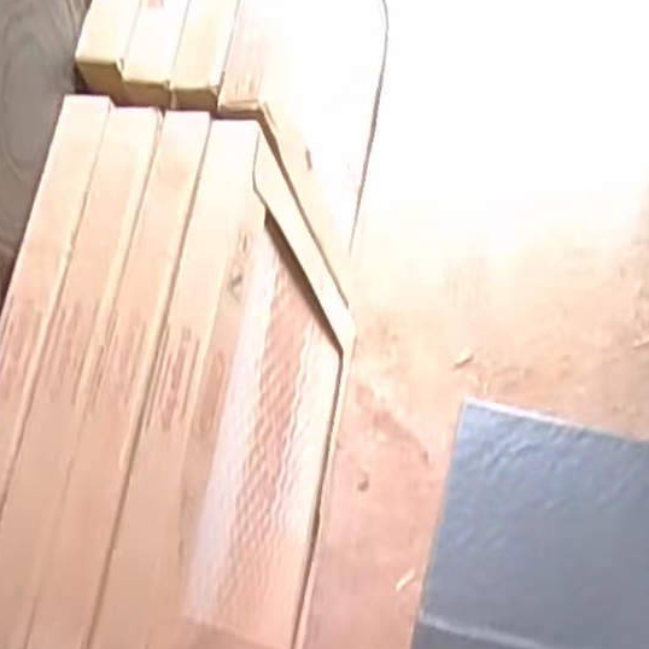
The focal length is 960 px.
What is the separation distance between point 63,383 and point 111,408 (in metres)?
0.047

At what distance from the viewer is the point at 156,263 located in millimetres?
851

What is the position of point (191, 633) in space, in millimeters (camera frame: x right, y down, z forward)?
(-115, 267, 821)

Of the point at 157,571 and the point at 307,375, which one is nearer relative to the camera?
the point at 157,571

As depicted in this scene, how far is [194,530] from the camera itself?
2.686 feet

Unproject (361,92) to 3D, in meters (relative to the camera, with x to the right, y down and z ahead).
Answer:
(0.053, -0.334, 1.392)

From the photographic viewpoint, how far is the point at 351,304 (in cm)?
136.3

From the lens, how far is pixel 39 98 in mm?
853

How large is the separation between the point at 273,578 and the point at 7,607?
1.311 ft

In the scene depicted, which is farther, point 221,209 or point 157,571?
point 221,209

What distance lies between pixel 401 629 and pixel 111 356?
0.608 m

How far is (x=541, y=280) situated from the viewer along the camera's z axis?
139.3 centimetres

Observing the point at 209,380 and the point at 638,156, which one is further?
the point at 638,156

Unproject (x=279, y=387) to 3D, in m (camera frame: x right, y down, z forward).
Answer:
(-0.049, 0.069, 1.039)

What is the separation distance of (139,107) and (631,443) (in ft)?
2.561

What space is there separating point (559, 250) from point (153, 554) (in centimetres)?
85.3

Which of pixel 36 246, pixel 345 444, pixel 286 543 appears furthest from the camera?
pixel 345 444

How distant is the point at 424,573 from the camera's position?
4.079ft

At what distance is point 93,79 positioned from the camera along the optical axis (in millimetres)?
916

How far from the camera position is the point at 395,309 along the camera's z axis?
54.16 inches

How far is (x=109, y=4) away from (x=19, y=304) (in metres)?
0.323

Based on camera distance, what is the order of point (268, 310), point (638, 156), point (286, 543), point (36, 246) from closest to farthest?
1. point (36, 246)
2. point (268, 310)
3. point (286, 543)
4. point (638, 156)

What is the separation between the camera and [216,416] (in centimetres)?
85.5
